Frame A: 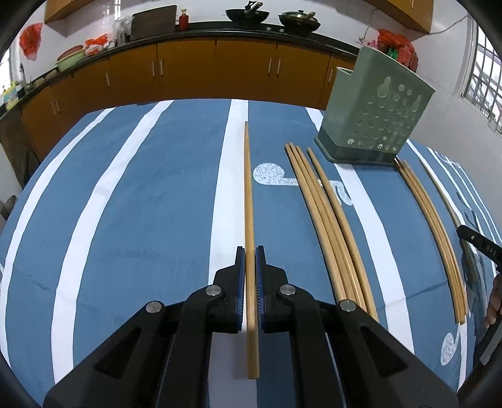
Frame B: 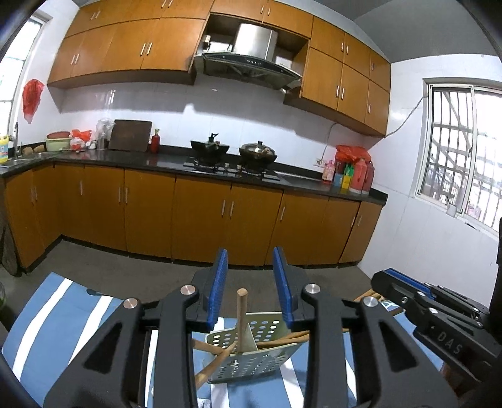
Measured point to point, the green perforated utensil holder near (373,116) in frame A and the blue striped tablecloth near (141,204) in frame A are twenty-five centimetres apart.
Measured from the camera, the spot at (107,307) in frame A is nine centimetres away.
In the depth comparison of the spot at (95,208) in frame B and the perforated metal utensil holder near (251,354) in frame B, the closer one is the perforated metal utensil holder near (251,354) in frame B.
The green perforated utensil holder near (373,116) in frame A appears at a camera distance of sixteen centimetres.
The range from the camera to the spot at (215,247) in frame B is one hundred forty-two centimetres.
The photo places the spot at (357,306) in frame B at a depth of seven centimetres.
